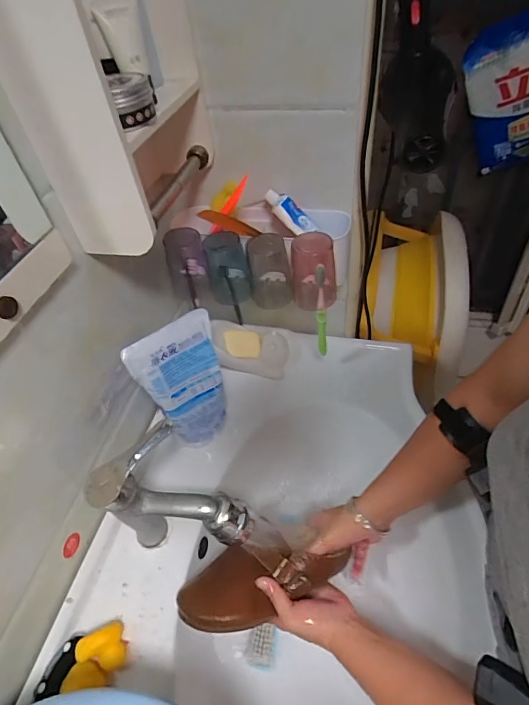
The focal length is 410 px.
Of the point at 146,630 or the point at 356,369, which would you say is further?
the point at 356,369

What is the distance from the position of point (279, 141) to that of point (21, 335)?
398 millimetres

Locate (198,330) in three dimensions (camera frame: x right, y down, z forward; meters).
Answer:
(-0.093, -0.030, 0.574)

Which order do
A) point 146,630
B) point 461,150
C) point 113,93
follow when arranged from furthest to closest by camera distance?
1. point 461,150
2. point 146,630
3. point 113,93

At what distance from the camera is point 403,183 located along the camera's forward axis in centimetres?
114.5

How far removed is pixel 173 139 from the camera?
21.85 inches

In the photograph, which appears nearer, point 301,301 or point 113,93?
point 113,93

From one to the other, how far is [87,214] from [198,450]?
0.391 m

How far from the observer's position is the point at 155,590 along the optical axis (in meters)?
0.515

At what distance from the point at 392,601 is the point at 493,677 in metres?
0.259

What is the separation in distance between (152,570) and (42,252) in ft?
1.348

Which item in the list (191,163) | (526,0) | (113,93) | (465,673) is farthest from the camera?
(526,0)

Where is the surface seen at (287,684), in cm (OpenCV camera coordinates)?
(2.9, 42.8, 52.5)

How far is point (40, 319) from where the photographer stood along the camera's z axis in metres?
0.425

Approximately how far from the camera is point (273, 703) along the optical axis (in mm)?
508

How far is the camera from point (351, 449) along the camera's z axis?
2.248ft

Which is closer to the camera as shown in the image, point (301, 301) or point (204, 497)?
point (204, 497)

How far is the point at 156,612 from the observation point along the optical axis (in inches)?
19.62

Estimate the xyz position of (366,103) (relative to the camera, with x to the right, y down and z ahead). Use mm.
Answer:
(112, -274, 447)

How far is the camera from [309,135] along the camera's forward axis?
53.6 cm

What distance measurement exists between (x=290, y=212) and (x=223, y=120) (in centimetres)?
14.6

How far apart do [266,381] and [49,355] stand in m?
0.374

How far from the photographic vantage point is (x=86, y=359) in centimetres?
51.2
